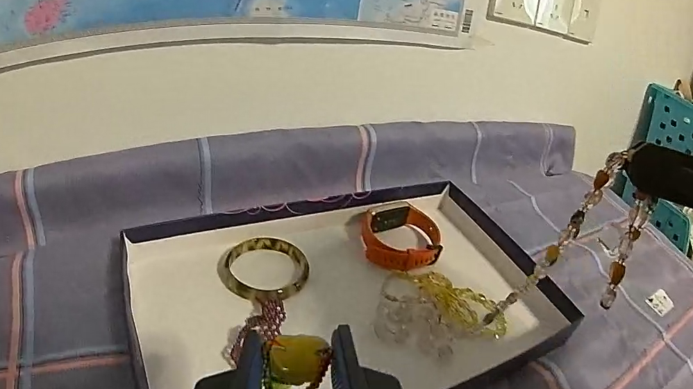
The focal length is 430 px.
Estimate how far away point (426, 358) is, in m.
0.264
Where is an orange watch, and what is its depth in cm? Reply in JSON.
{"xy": [401, 216], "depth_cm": 36.4}
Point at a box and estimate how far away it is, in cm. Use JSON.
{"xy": [181, 313], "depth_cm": 27.7}
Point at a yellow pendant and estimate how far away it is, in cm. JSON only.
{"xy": [297, 357], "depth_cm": 11.9}
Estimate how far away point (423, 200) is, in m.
0.389
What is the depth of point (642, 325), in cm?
29.2
